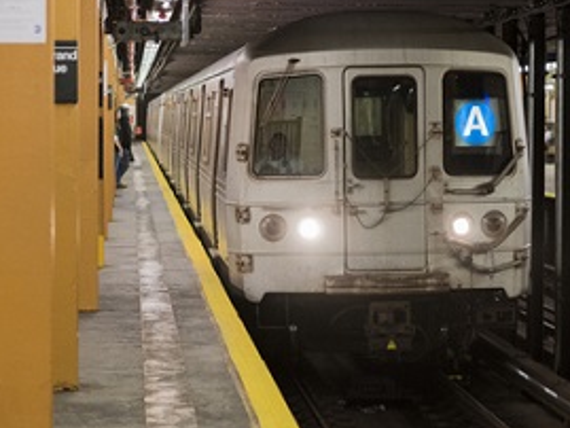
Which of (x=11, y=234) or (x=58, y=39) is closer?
(x=11, y=234)

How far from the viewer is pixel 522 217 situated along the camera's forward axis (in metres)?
10.0

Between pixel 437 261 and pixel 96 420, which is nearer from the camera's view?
pixel 96 420

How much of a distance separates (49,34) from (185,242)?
10.9 meters

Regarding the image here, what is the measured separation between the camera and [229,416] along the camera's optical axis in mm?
7216

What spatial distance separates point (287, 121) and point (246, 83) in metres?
0.49

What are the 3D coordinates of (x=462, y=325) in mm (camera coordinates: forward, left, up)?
(10041, -1357, -847)

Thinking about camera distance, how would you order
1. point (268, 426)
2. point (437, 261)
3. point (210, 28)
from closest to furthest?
point (268, 426)
point (437, 261)
point (210, 28)

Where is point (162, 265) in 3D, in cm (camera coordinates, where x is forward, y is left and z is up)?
(1365, 128, -54)

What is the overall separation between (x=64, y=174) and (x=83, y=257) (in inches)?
84.9

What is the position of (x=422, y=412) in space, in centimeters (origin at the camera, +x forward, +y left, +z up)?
(1051, -110, -158)

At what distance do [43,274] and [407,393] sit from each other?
672 centimetres

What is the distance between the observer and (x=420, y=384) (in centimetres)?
1127

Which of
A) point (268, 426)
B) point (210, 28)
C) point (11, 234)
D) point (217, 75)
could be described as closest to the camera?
point (11, 234)

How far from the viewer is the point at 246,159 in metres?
9.96

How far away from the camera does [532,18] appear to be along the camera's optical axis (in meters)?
12.5

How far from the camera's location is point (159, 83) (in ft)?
128

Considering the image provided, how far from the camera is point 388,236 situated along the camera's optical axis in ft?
32.3

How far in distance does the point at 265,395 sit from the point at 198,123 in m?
7.96

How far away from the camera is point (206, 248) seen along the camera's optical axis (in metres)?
15.6

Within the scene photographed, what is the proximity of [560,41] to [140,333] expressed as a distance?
4623mm

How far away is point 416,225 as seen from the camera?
32.4 feet

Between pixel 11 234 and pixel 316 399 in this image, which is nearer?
pixel 11 234
